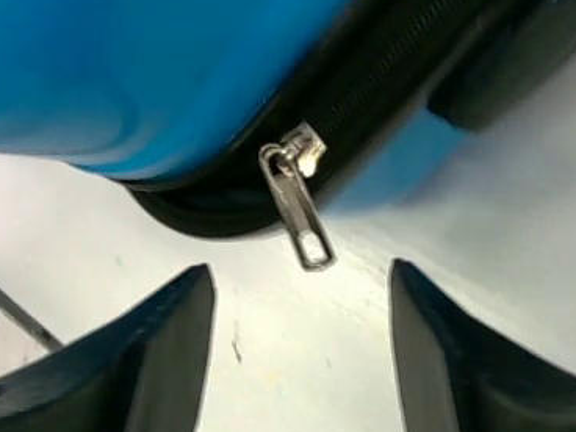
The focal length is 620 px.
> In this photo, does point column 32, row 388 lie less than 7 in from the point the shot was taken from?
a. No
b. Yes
b.
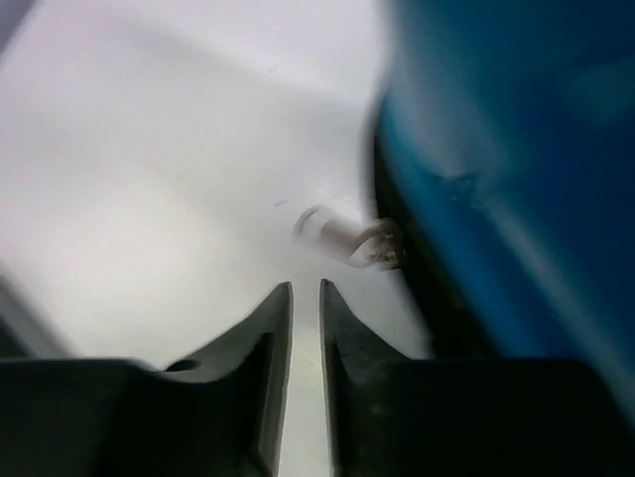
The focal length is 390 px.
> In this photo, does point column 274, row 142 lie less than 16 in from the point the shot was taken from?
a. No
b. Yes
b.
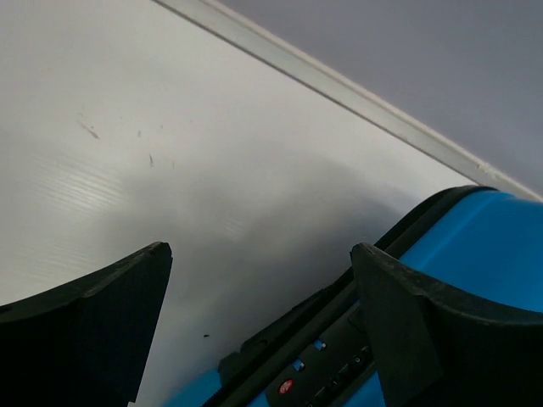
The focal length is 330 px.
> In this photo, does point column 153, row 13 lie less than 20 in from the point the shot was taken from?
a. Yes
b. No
a.
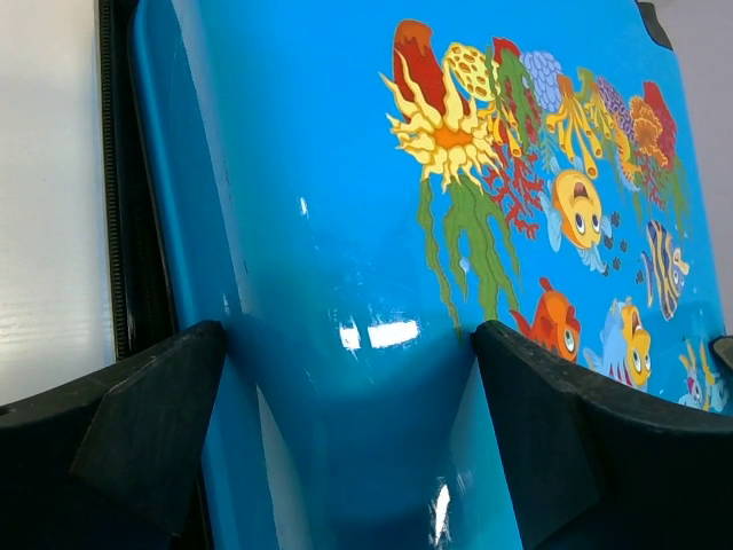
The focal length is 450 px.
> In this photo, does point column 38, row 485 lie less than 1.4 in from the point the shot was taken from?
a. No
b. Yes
a.
